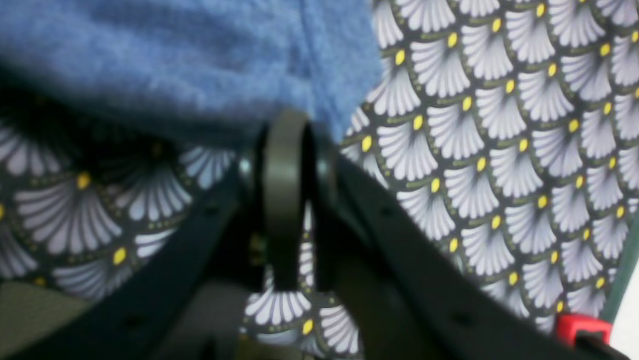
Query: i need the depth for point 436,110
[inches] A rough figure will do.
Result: 7
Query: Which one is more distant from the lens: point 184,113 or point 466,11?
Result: point 466,11
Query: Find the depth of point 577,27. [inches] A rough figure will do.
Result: 8
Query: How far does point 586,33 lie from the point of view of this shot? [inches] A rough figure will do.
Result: 8
